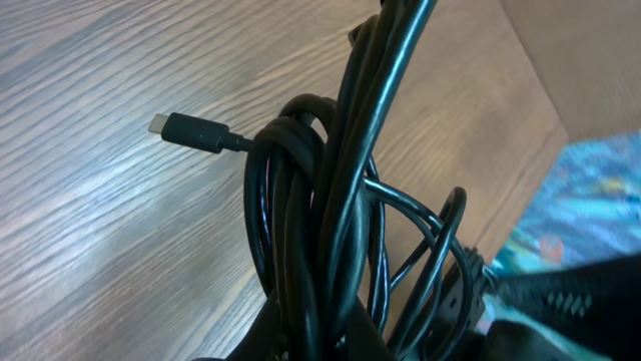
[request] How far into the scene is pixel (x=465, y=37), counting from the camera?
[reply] 21.9 inches, roughly.
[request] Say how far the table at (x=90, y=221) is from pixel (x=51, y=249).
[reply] Best guess: 1.4 inches.
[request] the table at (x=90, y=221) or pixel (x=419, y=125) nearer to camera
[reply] The closer one is the table at (x=90, y=221).
